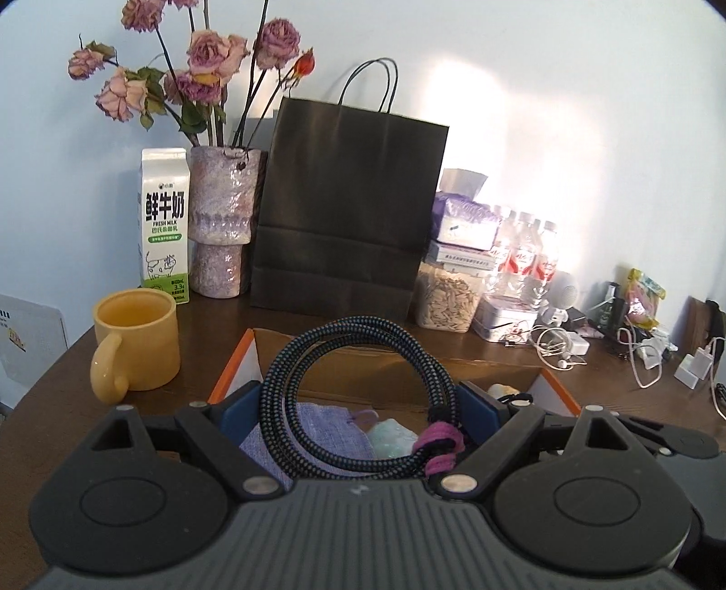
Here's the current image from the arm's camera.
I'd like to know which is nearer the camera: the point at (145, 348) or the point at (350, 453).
point at (350, 453)

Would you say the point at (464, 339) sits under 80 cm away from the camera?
Yes.

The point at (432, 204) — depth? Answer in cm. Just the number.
47.7

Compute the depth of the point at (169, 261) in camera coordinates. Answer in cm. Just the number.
43.3

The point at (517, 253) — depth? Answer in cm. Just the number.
60.1

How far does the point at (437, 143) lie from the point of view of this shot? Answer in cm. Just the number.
44.2

